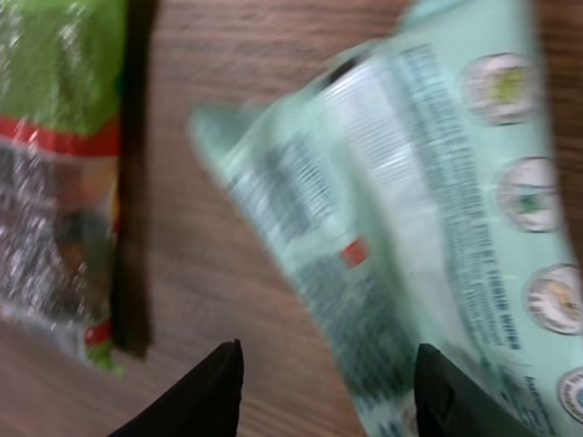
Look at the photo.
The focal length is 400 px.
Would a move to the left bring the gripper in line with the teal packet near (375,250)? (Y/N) N
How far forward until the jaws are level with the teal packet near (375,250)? Roughly 1.7 cm ahead of the tips.
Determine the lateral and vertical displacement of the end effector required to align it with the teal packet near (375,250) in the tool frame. Move the gripper 1.2 cm to the right and 2.1 cm up.
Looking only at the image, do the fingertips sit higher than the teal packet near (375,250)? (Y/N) N.
